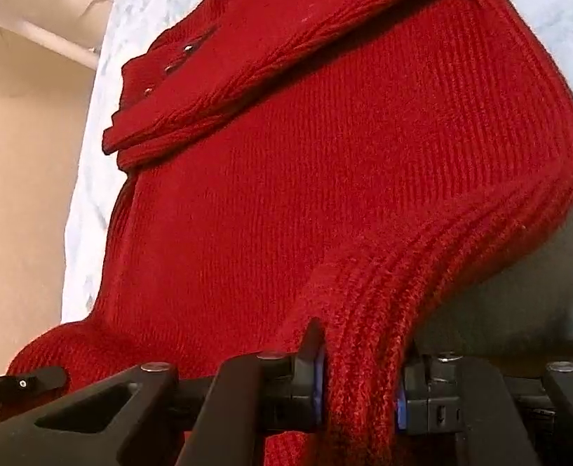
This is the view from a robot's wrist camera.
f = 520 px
depth reading for point [191, 126]: 48.4 centimetres
point [224, 97] range from camera: 44.1 centimetres
lens-to-point [76, 164] distance: 129.6 centimetres
